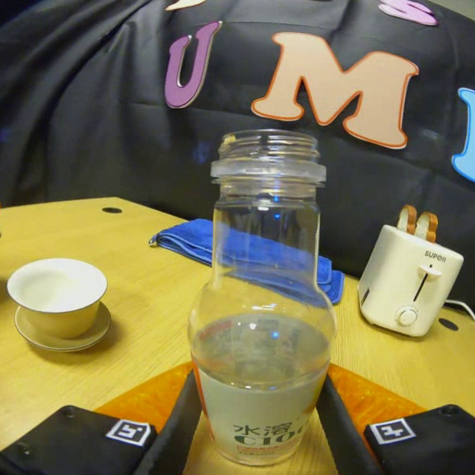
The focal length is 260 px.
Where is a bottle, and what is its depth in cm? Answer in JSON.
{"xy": [263, 319], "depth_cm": 8.8}
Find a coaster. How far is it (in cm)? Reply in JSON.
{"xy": [66, 345], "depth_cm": 15.4}
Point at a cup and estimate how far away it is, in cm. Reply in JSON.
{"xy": [59, 284], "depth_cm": 18.8}
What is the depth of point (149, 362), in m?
0.19
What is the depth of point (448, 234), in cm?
48.1
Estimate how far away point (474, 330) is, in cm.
41.0
